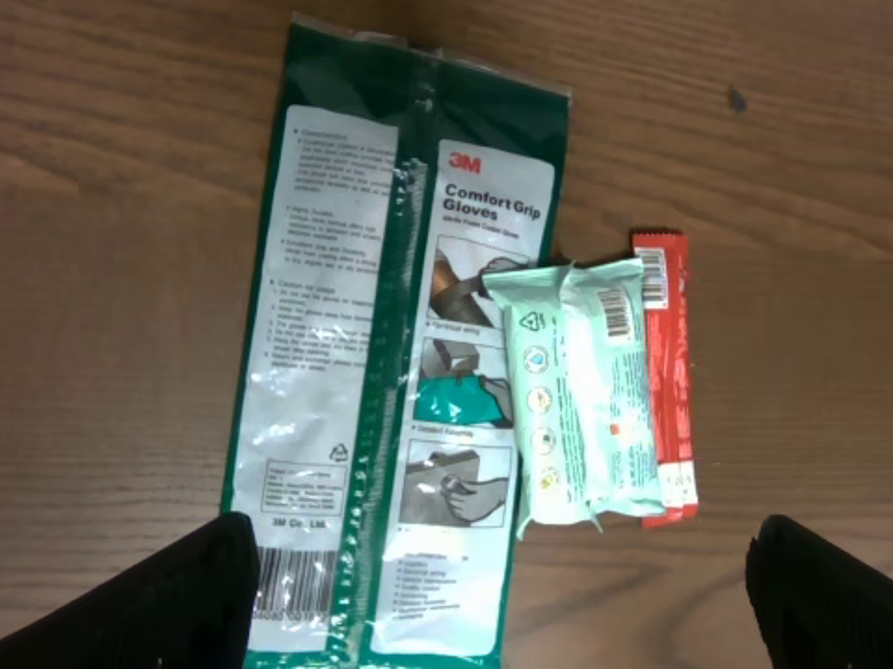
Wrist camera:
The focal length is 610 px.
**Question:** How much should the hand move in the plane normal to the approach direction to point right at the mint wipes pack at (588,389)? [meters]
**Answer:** right 0.043 m, then down 0.078 m

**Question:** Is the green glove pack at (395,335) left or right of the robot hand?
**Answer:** left

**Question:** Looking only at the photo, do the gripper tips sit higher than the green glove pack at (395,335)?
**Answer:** no

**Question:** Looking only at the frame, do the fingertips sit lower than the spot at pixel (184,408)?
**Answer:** yes

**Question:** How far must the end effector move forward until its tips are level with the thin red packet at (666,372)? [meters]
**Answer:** 0.204 m

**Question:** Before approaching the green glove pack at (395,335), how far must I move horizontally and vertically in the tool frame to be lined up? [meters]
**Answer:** left 0.047 m, then down 0.049 m

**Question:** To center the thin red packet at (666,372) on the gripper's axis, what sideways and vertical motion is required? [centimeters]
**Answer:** right 8.8 cm, then down 8.4 cm

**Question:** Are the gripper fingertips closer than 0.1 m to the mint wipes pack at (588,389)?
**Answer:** no

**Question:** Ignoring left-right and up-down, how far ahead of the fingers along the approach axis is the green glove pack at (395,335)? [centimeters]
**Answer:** 17.6 cm

